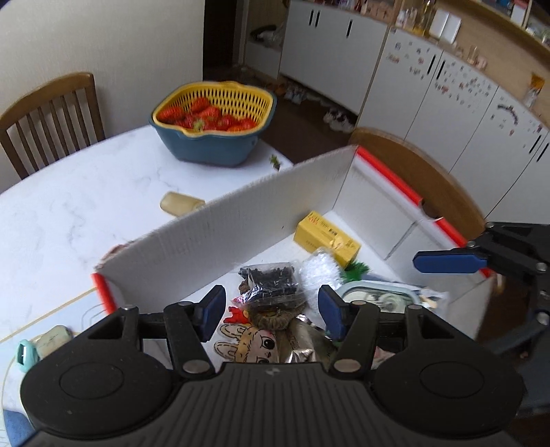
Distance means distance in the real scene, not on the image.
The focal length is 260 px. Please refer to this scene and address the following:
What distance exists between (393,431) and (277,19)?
301.2 centimetres

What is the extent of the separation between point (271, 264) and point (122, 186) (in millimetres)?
250

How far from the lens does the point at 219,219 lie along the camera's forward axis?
20.5cm

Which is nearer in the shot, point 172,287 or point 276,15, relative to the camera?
point 172,287

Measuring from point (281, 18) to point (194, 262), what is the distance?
283.5 centimetres

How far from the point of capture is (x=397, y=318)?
91 millimetres

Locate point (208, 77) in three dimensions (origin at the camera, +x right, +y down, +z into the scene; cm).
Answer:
(-67.3, -158.5, 229.4)

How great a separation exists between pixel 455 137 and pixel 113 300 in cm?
181.0

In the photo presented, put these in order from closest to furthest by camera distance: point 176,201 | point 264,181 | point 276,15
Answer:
point 264,181 < point 176,201 < point 276,15

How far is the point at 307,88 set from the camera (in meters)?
2.207

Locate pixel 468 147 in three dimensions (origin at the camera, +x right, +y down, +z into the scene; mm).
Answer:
(1236, -517, 1212)

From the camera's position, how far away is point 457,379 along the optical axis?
43 millimetres

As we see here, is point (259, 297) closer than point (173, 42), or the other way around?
point (259, 297)

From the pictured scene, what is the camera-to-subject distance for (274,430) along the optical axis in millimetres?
38

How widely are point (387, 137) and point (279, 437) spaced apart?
543 mm

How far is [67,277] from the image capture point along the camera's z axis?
23.5 cm

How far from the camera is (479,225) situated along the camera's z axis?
1.177 feet

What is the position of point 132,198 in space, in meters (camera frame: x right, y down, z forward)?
(-0.196, -0.044, 0.320)

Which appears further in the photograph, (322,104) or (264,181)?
(322,104)

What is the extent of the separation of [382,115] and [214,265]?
1856 mm

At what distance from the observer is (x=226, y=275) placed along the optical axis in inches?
10.67

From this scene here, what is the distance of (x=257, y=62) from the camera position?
2.388m

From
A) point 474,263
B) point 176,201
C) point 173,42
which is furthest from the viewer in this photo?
point 173,42
